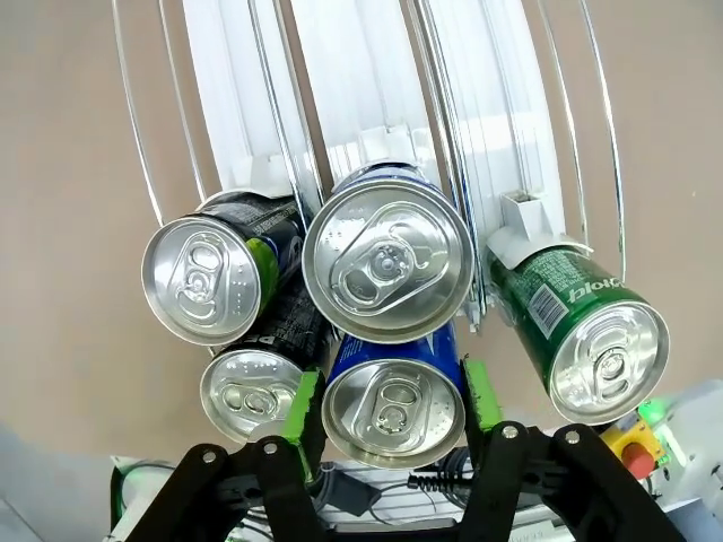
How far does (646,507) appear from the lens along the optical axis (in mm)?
67

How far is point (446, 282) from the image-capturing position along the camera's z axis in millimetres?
121

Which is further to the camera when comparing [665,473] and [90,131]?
[665,473]

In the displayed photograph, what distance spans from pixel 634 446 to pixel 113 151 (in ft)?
2.00

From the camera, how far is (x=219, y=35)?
22.1cm

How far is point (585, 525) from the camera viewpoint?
0.08 metres

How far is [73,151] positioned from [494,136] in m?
0.31

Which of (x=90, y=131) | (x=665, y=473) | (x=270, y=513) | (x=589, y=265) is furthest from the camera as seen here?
(x=665, y=473)

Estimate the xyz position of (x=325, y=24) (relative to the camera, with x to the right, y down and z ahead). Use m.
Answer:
(-0.021, -0.153, 0.215)

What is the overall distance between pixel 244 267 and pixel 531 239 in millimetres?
139

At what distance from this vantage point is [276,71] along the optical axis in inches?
8.96

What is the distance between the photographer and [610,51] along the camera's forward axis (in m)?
0.20

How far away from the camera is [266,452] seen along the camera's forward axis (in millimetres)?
104

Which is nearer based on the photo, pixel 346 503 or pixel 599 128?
pixel 599 128

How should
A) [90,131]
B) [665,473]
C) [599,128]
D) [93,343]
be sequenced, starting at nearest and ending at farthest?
[599,128], [90,131], [93,343], [665,473]

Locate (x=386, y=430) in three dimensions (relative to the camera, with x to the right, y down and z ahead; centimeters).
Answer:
(0.9, 5.3, 13.4)

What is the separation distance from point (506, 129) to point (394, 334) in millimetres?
165

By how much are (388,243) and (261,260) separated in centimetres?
5.4

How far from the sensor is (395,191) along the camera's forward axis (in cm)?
11.7

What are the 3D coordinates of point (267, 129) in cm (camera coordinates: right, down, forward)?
(-5.8, -9.1, 24.0)

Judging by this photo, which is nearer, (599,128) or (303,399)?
(303,399)

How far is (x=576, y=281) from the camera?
0.14 meters

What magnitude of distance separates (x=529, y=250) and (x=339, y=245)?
0.11m
